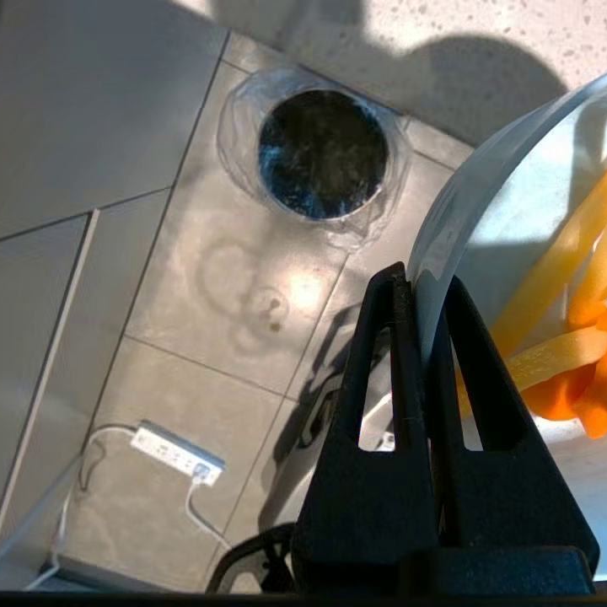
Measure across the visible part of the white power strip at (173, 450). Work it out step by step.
True span ≈ 20.8 cm
Endpoints: (136, 430), (218, 475)
Span in the image = √((218 - 136)² + (475 - 430)²) = 94 px
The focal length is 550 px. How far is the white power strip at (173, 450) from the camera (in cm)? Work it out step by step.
Distance = focal length · true span / span in the image = 550 · 20.8 / 94 = 121.7 cm
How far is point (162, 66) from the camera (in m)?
0.69
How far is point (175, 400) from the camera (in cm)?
122.1
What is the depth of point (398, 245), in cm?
113.1
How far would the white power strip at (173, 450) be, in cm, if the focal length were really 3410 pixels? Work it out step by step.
Distance = focal length · true span / span in the image = 3410 · 20.8 / 94 = 754.6 cm
